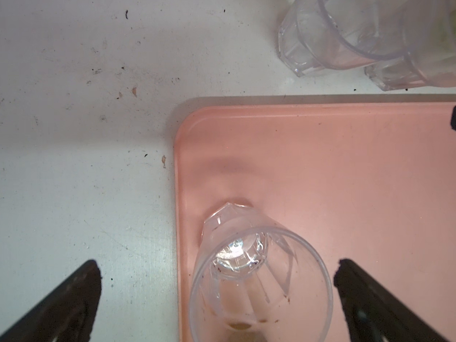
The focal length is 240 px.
[request] Looking at this frame, should the TCP go left to align with the salmon-pink rectangular tray near column 396, row 196? Write 1 for yes and 0 for no.
[reply] 0
[request] How far past the fingertips, in the pointing direction, is the salmon-pink rectangular tray near column 396, row 196?
[reply] 13.3 cm
